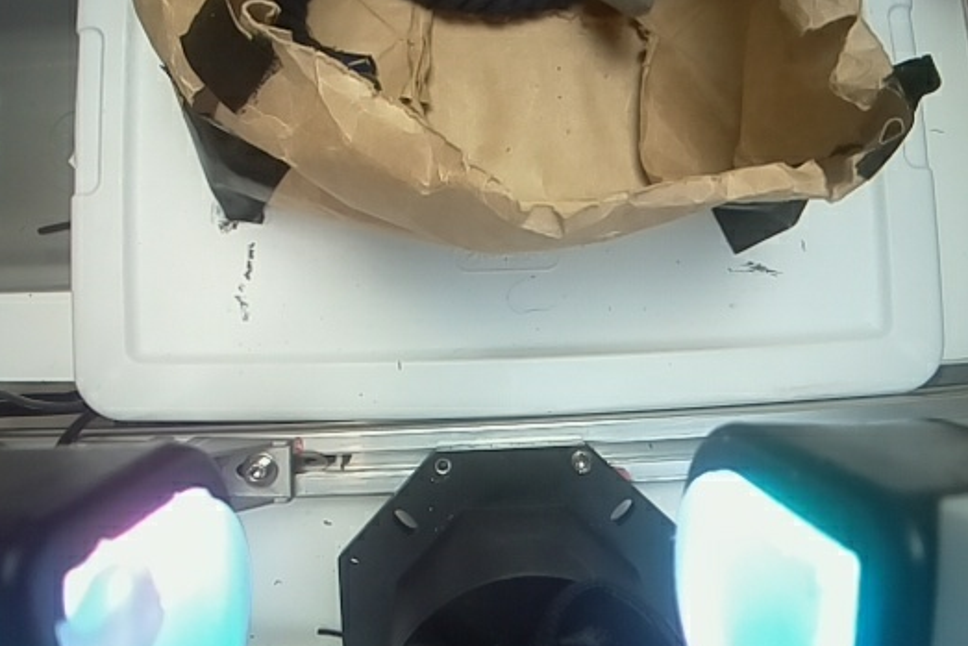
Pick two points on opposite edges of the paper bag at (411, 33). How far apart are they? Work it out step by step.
True size ≈ 22.0 cm
Edges: (148, 33), (872, 33)
Size in pixels = 872 - 148 = 724 px
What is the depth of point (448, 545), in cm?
24.0
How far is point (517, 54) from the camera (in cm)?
29.0
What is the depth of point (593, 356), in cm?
27.9
